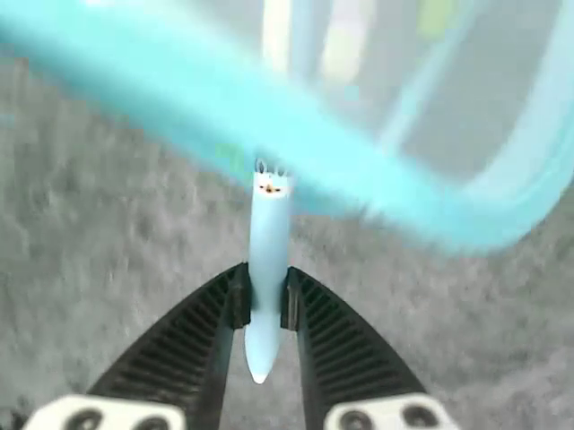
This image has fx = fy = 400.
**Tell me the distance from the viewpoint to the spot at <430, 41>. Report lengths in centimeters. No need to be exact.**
16

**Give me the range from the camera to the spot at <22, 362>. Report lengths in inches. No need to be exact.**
9

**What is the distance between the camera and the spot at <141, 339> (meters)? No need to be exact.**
0.09

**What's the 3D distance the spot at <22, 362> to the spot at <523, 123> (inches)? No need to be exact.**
11

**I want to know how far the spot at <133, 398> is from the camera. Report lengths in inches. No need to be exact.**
3

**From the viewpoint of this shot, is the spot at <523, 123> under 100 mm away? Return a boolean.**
false

